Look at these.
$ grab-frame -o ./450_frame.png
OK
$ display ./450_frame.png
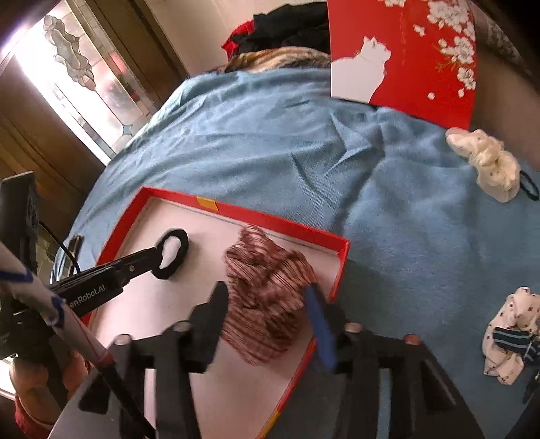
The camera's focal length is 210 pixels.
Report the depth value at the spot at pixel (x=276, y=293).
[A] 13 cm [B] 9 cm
A

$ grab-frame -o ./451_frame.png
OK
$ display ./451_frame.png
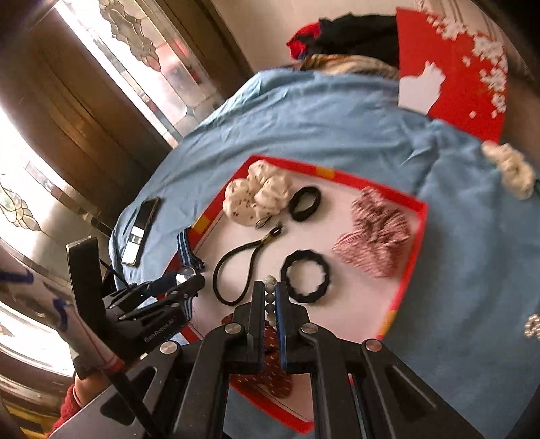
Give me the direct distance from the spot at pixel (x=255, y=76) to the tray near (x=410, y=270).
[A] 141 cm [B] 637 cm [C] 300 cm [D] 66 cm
D

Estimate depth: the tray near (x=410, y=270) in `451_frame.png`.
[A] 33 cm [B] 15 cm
B

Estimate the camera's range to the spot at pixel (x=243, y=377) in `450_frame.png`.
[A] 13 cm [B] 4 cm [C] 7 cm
A

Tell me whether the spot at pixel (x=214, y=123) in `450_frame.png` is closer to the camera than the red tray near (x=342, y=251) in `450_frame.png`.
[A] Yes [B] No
B

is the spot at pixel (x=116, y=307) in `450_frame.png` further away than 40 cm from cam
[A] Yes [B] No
B

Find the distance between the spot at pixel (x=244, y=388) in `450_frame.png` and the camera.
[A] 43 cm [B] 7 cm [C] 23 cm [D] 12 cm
D

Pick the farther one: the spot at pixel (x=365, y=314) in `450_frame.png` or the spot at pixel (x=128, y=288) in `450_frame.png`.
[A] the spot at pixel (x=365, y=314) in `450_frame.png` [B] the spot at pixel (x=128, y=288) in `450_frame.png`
B

